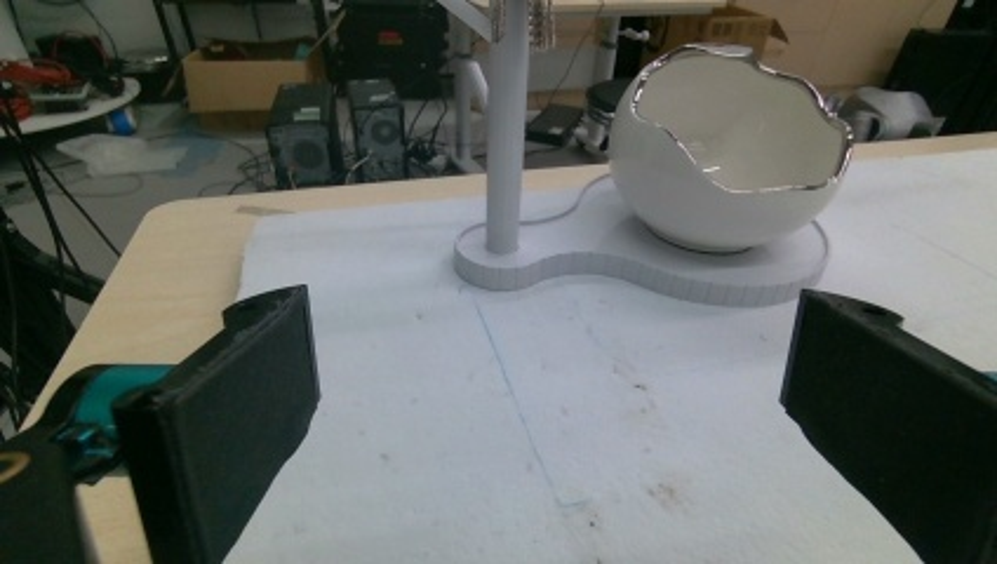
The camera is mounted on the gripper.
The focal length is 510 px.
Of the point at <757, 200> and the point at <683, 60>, the point at <683, 60> is higher.
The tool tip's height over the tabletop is 11.1 cm.
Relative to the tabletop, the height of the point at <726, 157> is 5.1 cm.
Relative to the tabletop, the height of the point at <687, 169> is 7.6 cm.
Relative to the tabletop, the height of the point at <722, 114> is 7.9 cm.
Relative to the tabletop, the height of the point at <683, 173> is 7.4 cm.
